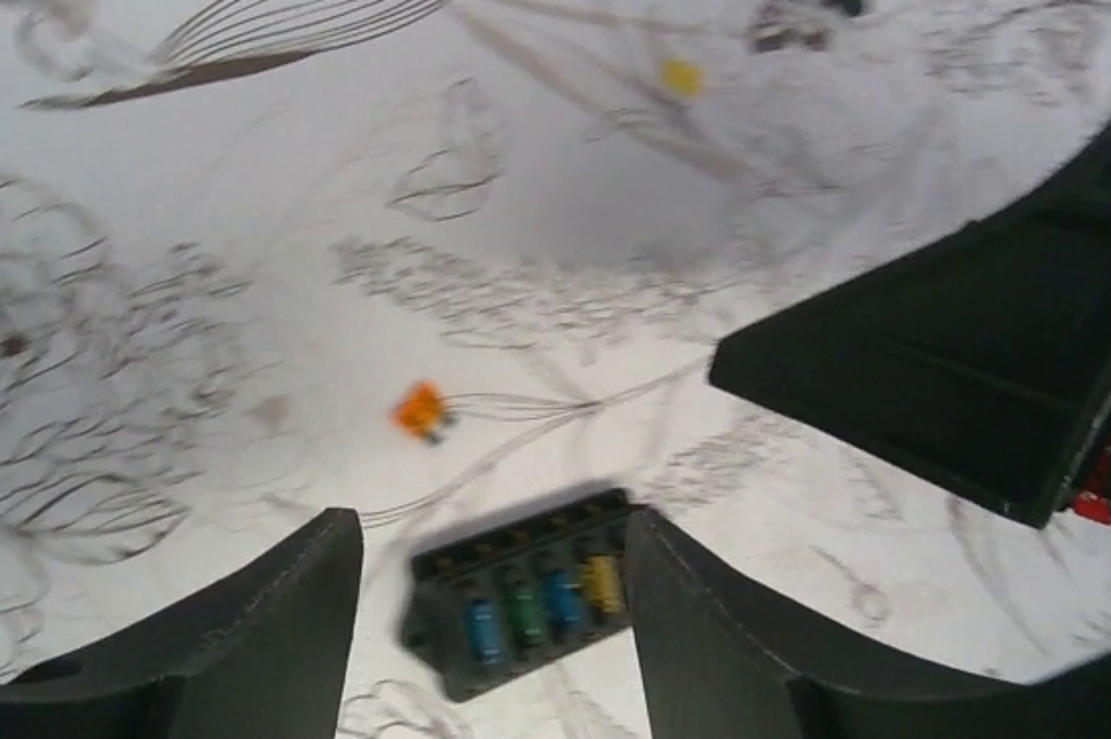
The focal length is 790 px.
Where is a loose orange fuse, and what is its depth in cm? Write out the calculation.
Position in the image: (420, 414)
Edge pixels: (404, 395), (444, 428)
Span in the image = √((444 - 404)² + (428 - 395)²) = 52 px
True span ≈ 1.9 cm
Distance from the camera = focal length × true span / span in the image = 790 × 1.9 / 52 = 28.9 cm
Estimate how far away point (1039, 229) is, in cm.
15.7
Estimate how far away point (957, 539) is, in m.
0.41
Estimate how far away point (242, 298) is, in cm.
26.2
